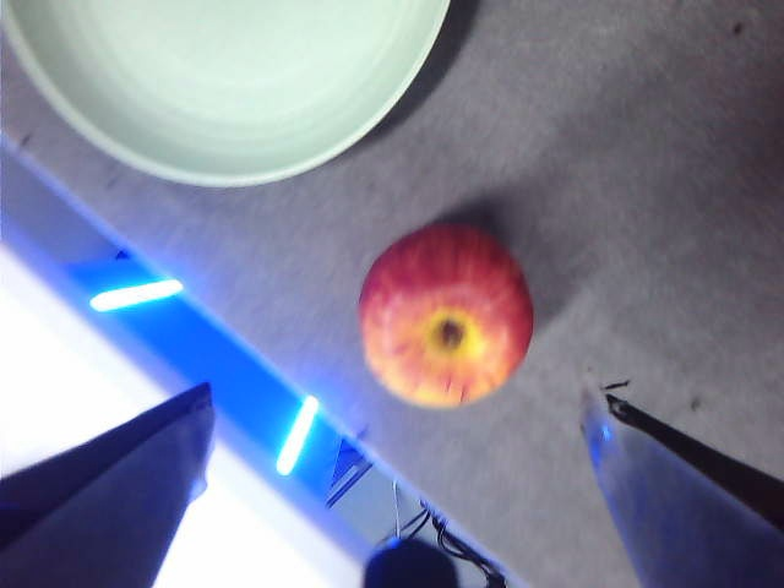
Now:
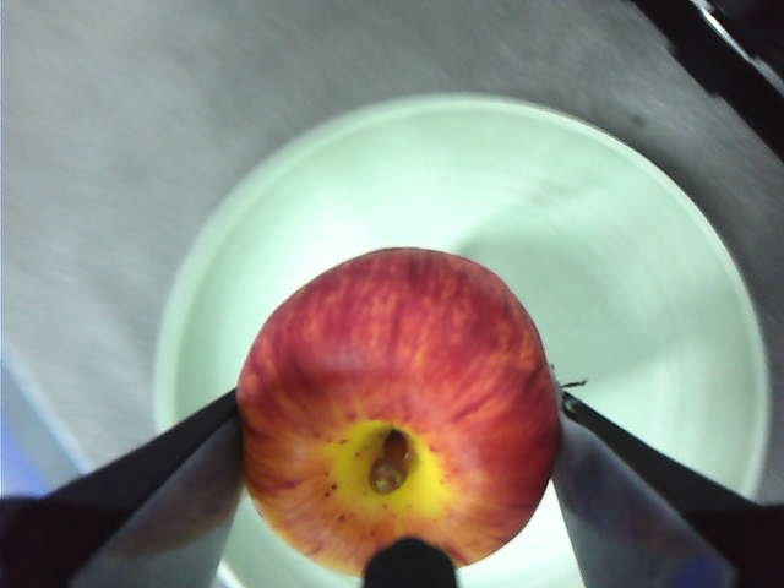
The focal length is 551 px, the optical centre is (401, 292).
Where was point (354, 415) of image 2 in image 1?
moved
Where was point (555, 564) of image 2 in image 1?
[342, 86]
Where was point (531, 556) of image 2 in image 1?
[323, 87]
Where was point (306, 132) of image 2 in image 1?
out of view
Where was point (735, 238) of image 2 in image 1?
out of view
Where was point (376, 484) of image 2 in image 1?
moved
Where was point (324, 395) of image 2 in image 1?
moved
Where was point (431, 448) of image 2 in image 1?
moved
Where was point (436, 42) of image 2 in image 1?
out of view
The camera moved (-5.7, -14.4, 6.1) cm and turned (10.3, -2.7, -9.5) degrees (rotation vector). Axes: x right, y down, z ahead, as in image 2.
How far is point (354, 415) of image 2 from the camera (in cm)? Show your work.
Match in image 1: it moved, so can't triangulate
Estimated depth ≈ 10.0 cm
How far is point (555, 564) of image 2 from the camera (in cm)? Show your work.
Match in image 1: (342, 86)
Lens distortion: small
Without the rotation = (342, 86) rotated by (-10.3, 2.7, 9.5) degrees = (395, 189)
Disparity in y = 189 − 564 = -375 px
Pixels from centre = 189 − 292 = -103 px
Depth = (focal length × move down − pixels from centre × move ahead) / disparity = (551 × (-14.4) − (-103) × 6.1) / (-375) = (-7934.4 − (-628.3)) / (-375) = -7306.1 / (-375) = 19.5 cm
